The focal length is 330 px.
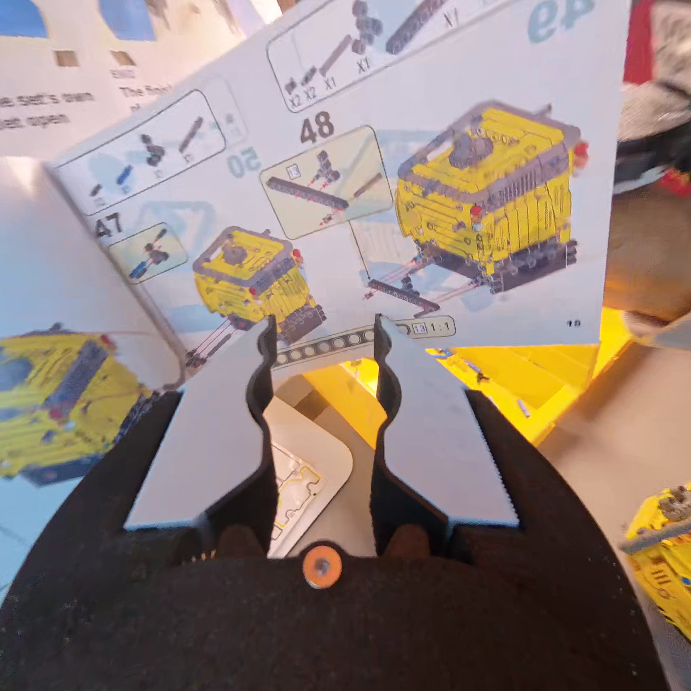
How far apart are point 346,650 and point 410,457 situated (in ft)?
0.12

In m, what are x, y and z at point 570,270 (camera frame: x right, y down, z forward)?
(0.076, -0.025, 0.118)

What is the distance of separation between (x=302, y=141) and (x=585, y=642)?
13.6cm

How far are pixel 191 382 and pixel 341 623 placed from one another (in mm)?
72

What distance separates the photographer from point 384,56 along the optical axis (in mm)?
99

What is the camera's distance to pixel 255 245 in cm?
13.2

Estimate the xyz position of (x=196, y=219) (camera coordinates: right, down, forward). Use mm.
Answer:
(-59, -49, 130)

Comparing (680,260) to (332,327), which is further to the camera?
(680,260)

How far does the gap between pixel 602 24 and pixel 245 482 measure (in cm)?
13.7

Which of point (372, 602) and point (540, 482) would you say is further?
point (540, 482)

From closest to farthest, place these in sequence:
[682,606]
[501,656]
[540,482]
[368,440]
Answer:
[501,656]
[540,482]
[682,606]
[368,440]

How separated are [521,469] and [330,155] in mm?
108

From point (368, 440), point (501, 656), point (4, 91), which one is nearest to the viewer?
point (501, 656)

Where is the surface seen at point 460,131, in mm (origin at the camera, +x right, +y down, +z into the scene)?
(34, -65, 105)

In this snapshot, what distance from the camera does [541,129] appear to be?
0.10 m

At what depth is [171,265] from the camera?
0.14 m

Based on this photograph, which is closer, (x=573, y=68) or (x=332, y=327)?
(x=573, y=68)

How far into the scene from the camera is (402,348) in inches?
4.47

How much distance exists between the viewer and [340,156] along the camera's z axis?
0.11 metres

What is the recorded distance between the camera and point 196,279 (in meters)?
0.14

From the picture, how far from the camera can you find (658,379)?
1.442ft

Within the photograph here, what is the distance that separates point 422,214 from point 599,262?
0.06m

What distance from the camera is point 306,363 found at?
0.16 meters
